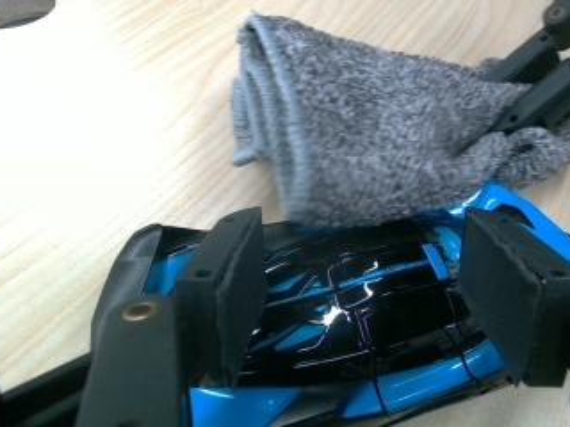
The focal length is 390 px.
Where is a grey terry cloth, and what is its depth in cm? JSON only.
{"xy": [366, 120], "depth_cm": 12.6}
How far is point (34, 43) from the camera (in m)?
0.218
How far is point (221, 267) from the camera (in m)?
0.068
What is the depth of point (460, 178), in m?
0.123
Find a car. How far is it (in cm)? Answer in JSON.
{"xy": [369, 351], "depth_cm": 9.1}
